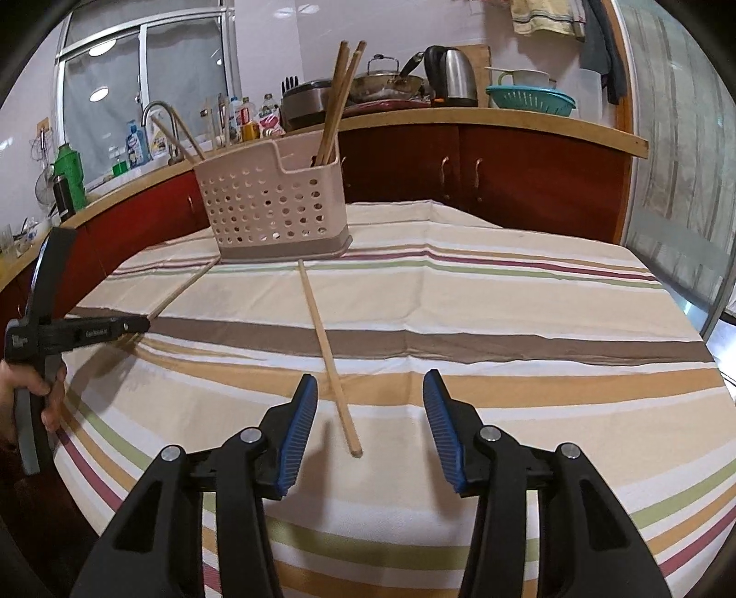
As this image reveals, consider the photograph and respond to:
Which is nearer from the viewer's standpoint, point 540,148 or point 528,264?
point 528,264

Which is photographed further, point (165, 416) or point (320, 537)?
point (165, 416)

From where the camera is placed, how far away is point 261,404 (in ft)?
0.529

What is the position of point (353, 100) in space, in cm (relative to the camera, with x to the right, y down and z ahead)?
(-6.3, -79.5, 85.5)

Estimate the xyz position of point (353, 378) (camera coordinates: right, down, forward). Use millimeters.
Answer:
(-10, 42, 172)

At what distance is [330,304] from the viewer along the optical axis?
241mm

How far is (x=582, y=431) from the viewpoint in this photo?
115mm

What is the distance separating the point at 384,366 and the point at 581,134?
544mm

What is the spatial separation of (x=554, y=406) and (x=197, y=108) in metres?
1.878

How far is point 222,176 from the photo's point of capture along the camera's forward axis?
27.2 centimetres

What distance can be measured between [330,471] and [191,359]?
155 millimetres

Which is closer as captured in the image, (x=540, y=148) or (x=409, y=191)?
(x=540, y=148)

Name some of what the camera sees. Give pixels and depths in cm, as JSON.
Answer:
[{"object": "rack", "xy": [276, 203], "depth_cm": 28.4}]

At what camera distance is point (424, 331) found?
19.9 cm

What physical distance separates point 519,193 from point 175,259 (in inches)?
27.15

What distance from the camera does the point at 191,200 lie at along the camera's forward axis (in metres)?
0.738

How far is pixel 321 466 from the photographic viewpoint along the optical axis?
0.414 ft

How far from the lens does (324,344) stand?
19.9 cm
